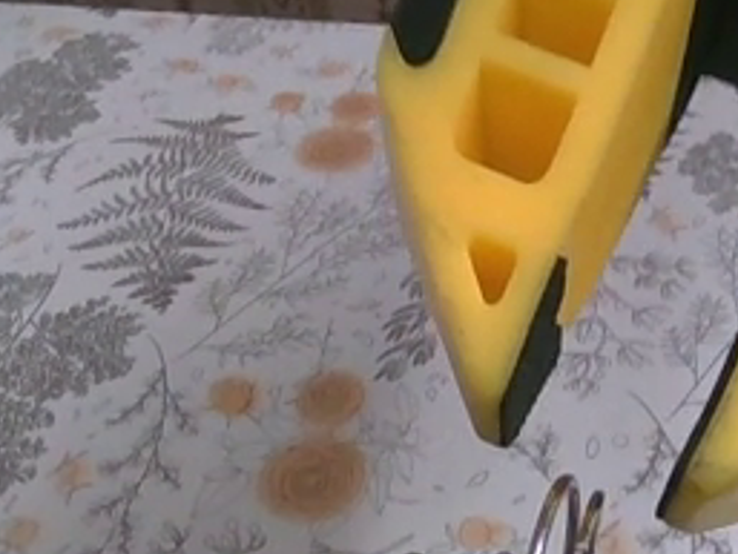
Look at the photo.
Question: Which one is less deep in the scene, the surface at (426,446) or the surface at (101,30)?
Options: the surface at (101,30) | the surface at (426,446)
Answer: the surface at (426,446)

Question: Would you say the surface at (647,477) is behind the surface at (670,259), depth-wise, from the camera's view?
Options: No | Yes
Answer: No

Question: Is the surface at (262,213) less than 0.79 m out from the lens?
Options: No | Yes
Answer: Yes

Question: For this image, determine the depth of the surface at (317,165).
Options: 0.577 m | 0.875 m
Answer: 0.577 m

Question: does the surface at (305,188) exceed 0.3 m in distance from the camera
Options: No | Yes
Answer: Yes

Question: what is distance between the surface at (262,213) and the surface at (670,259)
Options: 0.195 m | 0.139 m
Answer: 0.195 m

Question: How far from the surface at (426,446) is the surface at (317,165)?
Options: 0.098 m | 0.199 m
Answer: 0.199 m

